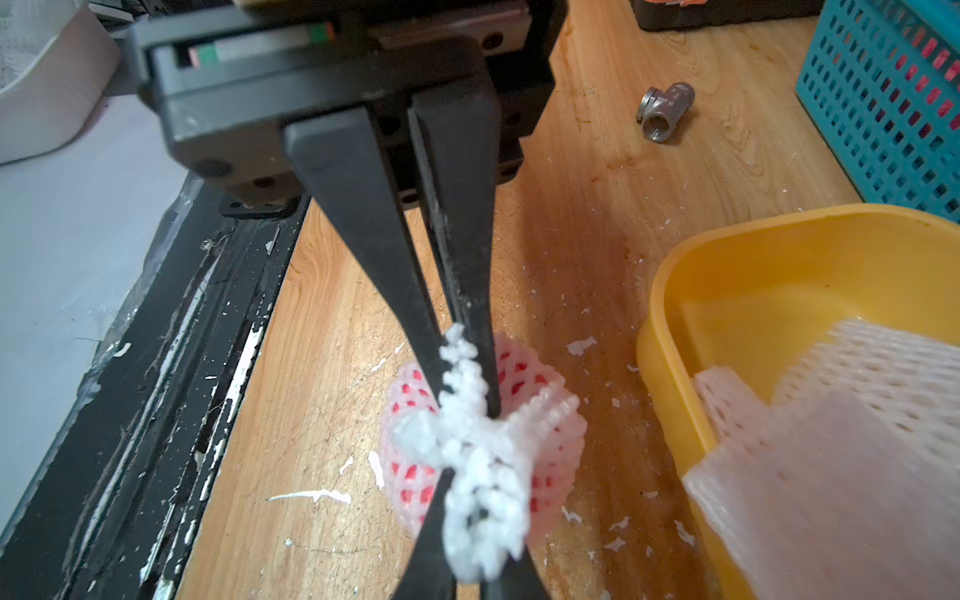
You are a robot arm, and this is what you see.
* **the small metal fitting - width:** 0.04 m.
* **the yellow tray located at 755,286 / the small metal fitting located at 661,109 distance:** 0.16 m.
